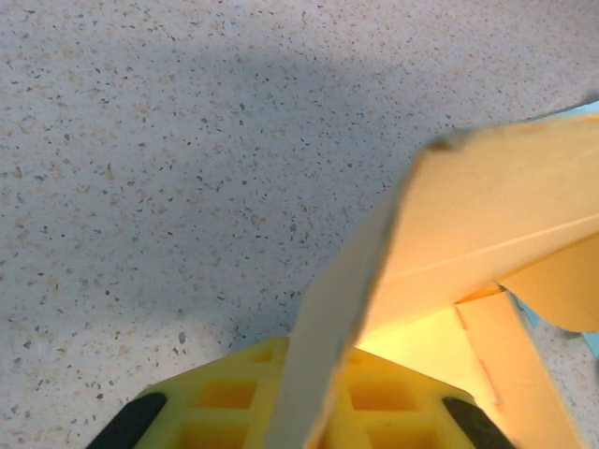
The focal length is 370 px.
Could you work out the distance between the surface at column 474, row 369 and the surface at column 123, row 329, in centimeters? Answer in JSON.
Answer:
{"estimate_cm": 20}
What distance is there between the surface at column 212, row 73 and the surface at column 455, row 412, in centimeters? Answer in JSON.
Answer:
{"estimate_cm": 23}
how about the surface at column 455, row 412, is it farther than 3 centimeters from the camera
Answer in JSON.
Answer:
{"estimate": true}
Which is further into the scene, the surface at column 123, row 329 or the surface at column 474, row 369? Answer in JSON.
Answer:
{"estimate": "surface at column 474, row 369"}
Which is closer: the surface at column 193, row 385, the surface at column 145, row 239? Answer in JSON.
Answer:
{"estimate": "surface at column 193, row 385"}
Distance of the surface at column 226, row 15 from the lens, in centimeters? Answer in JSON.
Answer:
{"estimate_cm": 25}
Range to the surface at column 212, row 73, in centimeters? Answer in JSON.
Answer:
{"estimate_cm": 23}
